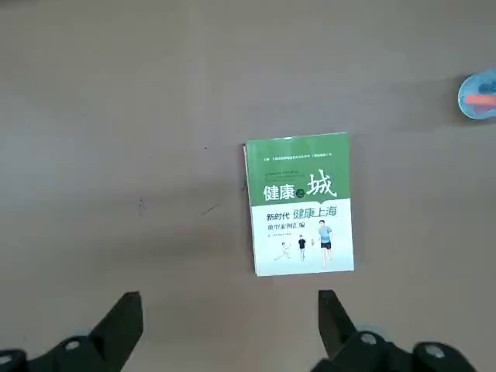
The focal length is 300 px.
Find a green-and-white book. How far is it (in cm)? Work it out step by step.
Location: (300, 205)
Edges: (295, 136), (304, 274)
Size in the image = √((304 − 295)² + (274 − 136)²) = 138 px
Actual size ≈ 24.2 cm
Depth = focal length × actual size / size in the image = 300 × 24.2 / 138 = 52.6 cm
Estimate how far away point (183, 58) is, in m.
0.54
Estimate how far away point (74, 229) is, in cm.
56.4
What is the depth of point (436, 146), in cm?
55.1
